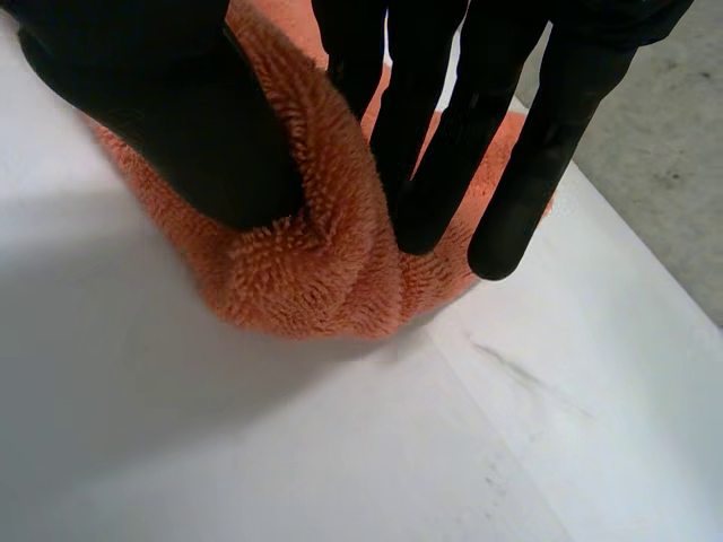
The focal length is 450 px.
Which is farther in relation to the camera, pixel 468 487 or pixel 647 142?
pixel 647 142

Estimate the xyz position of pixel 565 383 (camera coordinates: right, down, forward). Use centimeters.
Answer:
(10.4, 5.8, 22.1)

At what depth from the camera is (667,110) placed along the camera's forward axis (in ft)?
1.798

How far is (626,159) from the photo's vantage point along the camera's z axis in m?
0.585

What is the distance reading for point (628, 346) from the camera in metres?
0.303

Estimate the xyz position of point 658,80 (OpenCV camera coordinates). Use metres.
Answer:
(0.374, -0.232, 0.548)

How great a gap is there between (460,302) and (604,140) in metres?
0.518

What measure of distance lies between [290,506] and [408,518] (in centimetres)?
3.6

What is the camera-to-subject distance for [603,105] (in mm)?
587

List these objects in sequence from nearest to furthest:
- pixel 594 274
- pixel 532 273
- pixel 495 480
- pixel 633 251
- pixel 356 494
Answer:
pixel 356 494 → pixel 495 480 → pixel 532 273 → pixel 594 274 → pixel 633 251

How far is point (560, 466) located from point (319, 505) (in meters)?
0.116

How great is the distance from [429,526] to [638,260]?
480mm

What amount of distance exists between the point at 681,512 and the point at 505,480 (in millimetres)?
131

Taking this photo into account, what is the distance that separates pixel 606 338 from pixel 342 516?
0.238 meters

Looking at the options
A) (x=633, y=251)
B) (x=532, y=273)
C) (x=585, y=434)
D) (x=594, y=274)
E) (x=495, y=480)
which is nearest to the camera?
(x=495, y=480)

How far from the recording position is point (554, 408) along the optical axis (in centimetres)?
20.2

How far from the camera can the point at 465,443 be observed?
0.155m

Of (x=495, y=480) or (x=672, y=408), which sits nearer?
(x=495, y=480)

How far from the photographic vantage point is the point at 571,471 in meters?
0.182

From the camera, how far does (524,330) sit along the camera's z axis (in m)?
0.227

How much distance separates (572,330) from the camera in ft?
0.857

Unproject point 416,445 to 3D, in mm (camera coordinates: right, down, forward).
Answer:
(19, 57, 142)

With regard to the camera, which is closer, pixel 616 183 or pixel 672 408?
pixel 672 408
